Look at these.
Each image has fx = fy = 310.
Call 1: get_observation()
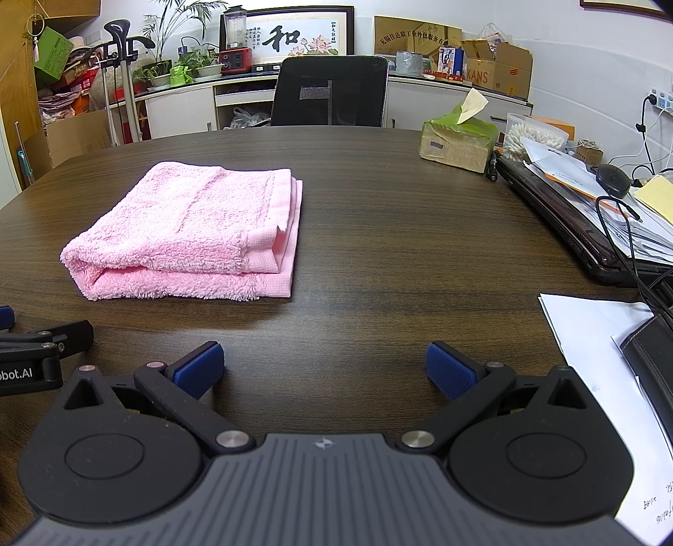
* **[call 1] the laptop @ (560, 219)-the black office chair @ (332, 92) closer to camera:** The laptop.
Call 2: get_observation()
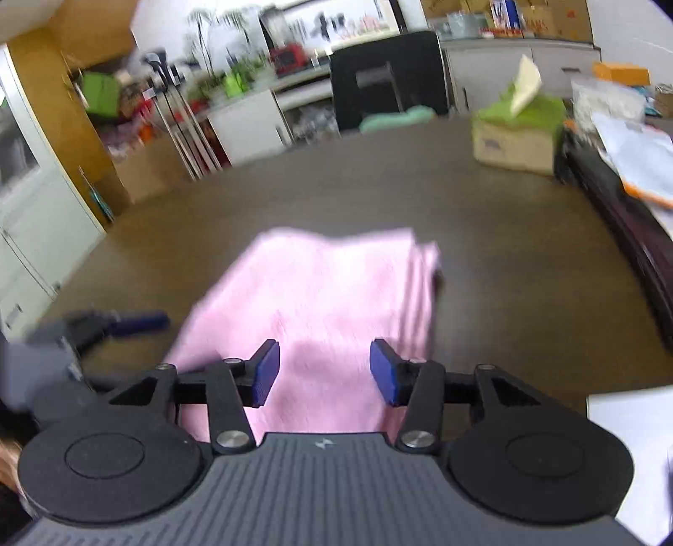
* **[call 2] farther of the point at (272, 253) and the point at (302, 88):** The point at (302, 88).
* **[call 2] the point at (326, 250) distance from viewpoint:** 232 mm.
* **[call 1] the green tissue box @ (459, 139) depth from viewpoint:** 353 mm.
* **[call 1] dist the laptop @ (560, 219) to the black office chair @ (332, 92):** 962 mm.
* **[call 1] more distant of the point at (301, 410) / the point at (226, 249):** The point at (226, 249).
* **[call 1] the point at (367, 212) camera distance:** 269 mm.
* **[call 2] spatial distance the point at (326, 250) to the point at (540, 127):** 227 mm.
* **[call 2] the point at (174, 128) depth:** 1416 mm.
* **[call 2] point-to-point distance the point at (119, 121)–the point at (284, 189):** 2099 mm.
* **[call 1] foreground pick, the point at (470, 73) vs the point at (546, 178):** The point at (546, 178).
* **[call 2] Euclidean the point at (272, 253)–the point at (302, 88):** 1411 mm.
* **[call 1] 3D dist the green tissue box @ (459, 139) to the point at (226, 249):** 334 mm.
